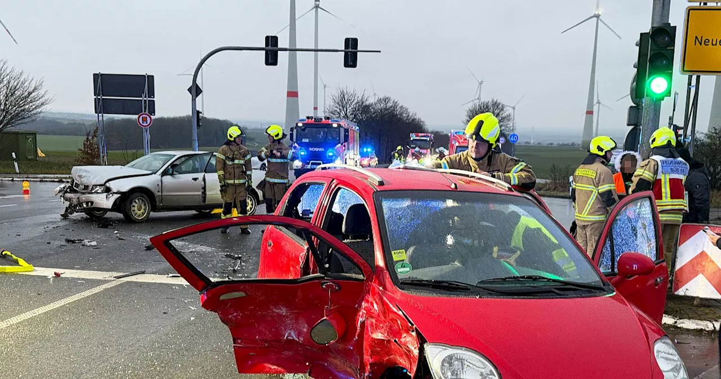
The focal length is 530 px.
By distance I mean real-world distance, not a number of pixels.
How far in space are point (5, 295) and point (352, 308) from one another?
15.2 ft

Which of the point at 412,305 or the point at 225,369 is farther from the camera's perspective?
the point at 225,369

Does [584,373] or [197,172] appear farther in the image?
[197,172]

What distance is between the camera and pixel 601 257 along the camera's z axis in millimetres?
3742

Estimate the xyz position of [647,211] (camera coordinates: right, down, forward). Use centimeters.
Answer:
(226, 17, 419)

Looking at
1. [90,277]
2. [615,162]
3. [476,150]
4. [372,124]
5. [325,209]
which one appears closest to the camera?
[325,209]

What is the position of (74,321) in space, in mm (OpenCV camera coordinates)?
(-2666, 1224, 4941)

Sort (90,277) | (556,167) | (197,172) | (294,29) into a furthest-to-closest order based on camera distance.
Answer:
(294,29) > (556,167) > (197,172) > (90,277)

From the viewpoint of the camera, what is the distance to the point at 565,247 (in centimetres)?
320

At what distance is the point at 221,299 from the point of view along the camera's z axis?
3080 mm

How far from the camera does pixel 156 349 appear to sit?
4.30 meters

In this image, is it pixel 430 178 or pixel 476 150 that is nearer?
pixel 430 178

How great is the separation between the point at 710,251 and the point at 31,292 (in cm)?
738

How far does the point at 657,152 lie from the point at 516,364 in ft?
19.1

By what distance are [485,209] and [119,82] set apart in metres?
21.9

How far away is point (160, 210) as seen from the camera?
11547 mm

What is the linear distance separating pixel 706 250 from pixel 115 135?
5018cm

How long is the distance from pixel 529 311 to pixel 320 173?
2.10 metres

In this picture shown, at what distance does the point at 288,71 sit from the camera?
39.0m

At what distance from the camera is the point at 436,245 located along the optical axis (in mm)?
2998

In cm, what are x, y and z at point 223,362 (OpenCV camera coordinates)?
(-106, 134, 410)

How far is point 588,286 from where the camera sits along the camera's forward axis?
2.87 meters

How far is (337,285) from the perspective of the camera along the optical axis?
290cm
